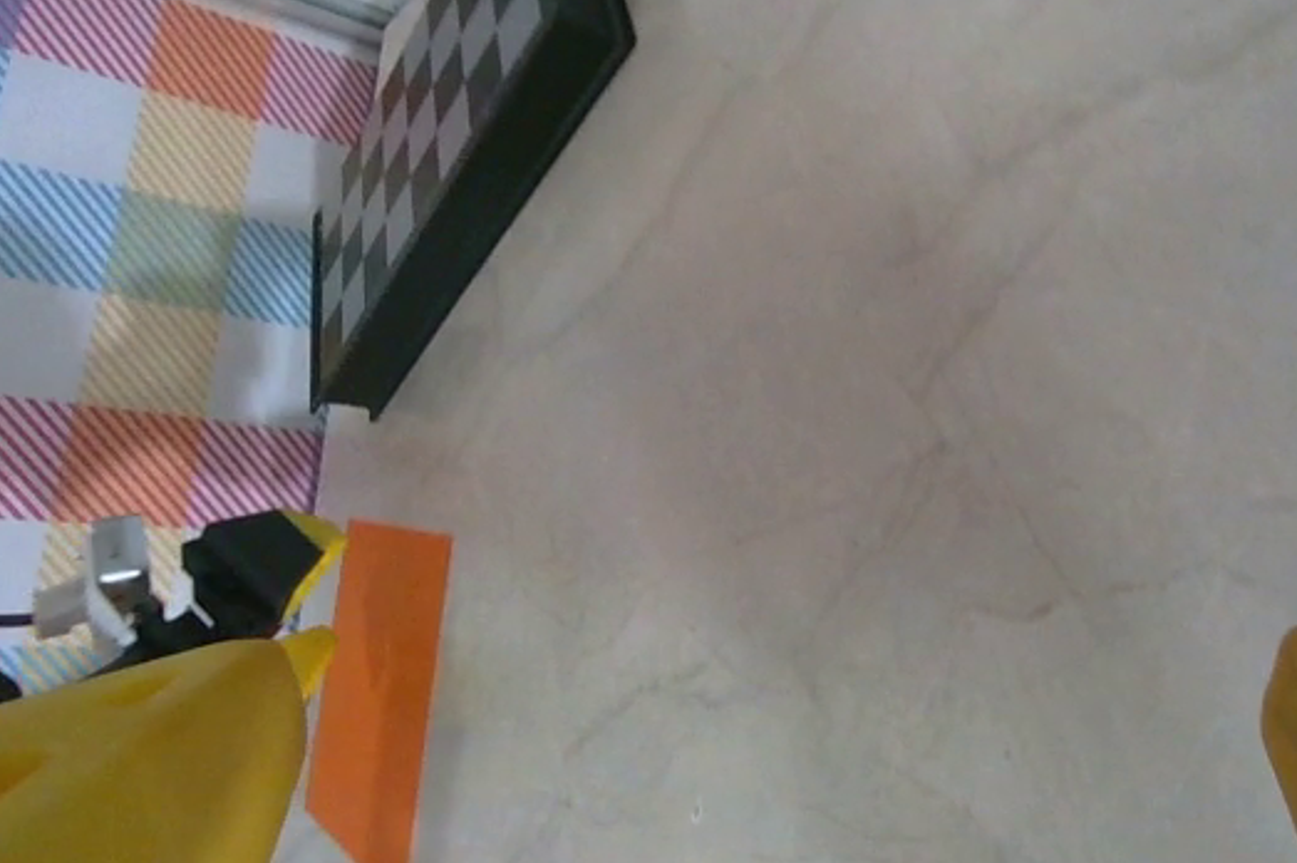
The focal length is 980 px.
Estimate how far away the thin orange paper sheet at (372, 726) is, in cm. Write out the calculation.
True span ≈ 18.9 cm
Edge pixels: (354, 860), (399, 528)
Span in the image = sqrt((399 - 354)^2 + (860 - 528)^2) = 335 px
Depth = focal length * true span / span in the image = 980 * 18.9 / 335 = 55.3 cm
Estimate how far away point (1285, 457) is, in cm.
20.6
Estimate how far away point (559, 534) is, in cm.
44.1
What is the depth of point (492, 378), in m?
0.533
